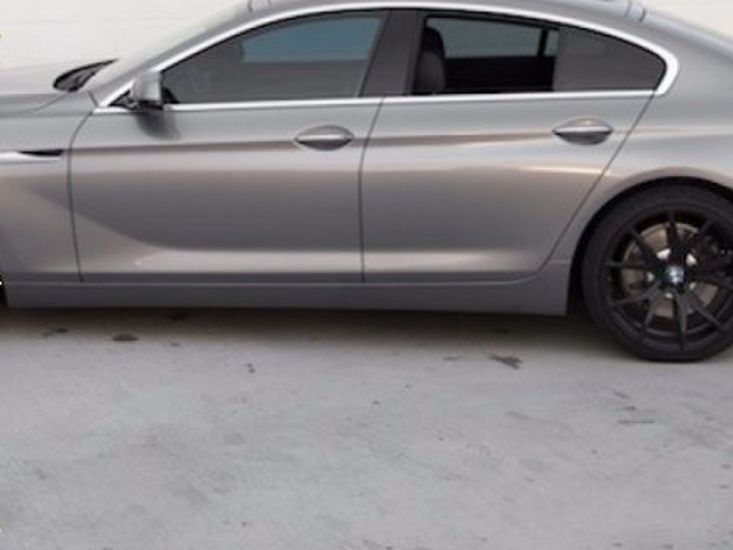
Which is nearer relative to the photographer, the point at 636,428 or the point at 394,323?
the point at 636,428

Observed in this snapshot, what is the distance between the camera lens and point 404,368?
625 cm

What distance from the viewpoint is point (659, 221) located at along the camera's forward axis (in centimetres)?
617

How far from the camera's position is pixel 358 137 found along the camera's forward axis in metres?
6.14

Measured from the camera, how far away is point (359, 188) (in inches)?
241

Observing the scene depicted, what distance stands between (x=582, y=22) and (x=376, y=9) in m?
0.83

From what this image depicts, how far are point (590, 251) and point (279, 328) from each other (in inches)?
56.6

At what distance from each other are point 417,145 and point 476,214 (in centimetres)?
36

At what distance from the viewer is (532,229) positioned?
6150mm

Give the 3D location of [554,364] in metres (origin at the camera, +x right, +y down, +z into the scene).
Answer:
(0.76, 0.36, 6.31)

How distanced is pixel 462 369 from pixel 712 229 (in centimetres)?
114

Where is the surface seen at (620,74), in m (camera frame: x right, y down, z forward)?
(1.02, -0.80, 6.21)

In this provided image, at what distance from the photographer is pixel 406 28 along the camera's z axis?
625 centimetres

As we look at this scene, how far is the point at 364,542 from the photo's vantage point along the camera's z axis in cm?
461

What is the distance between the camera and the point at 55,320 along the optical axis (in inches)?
270

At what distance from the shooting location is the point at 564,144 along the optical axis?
610 centimetres

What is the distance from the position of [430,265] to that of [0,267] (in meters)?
1.76

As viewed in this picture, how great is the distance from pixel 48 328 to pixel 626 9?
284cm

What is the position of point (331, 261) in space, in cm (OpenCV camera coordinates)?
(-14, -6, 621)
